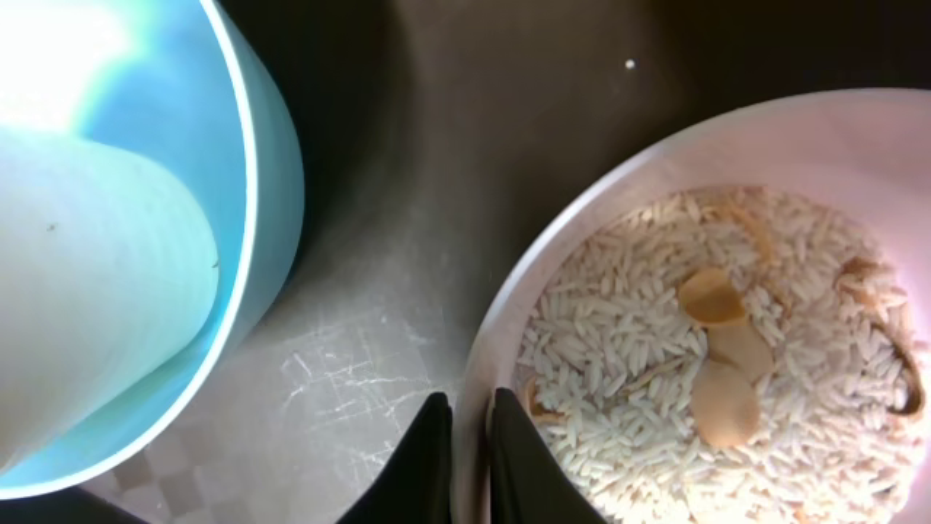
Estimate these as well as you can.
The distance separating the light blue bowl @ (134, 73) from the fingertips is 125 mm.
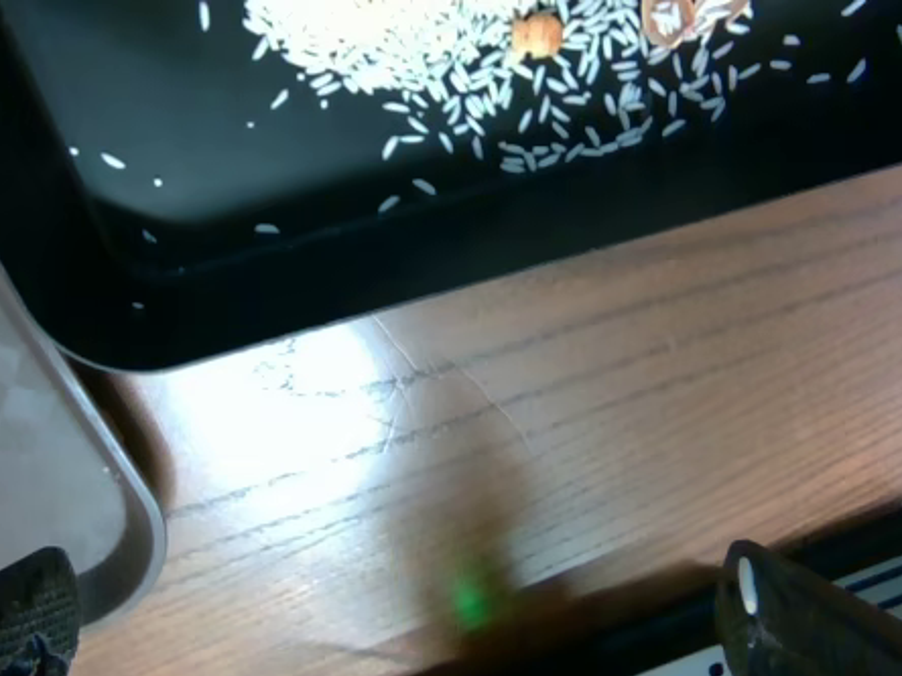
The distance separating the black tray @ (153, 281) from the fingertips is 126 mm.
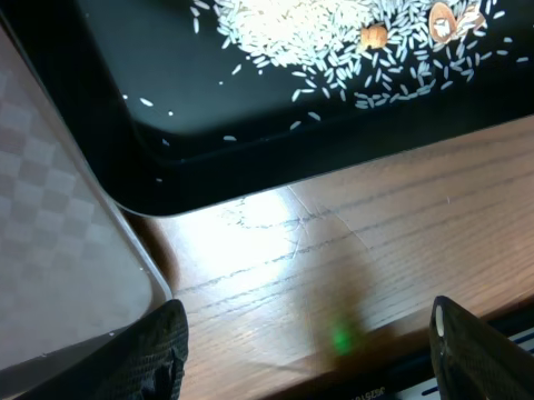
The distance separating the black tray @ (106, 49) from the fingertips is 150 mm.
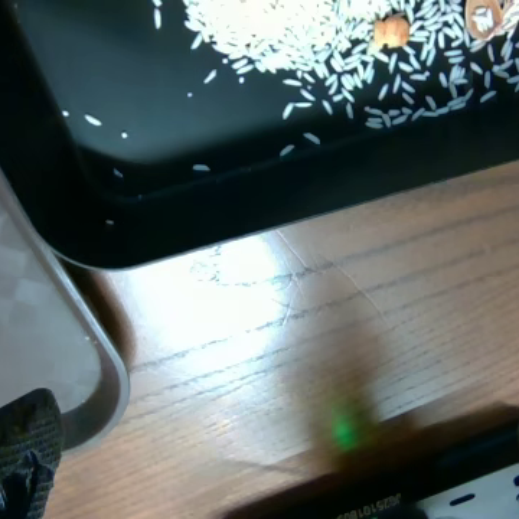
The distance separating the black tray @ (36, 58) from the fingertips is 150 mm.
